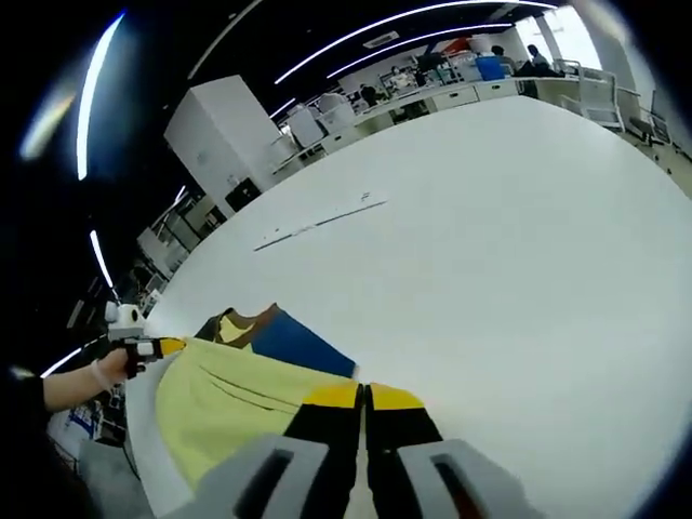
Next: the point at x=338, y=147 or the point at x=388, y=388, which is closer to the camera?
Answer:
point at x=388, y=388
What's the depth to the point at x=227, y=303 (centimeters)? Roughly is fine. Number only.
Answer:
33
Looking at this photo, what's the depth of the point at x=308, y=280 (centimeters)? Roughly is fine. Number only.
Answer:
24
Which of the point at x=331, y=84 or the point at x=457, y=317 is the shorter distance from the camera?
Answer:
point at x=457, y=317
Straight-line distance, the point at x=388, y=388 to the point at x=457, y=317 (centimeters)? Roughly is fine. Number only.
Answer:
6
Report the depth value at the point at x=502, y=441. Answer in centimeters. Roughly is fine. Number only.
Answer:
7
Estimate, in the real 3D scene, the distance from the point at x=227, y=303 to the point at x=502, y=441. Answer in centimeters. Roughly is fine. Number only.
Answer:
38
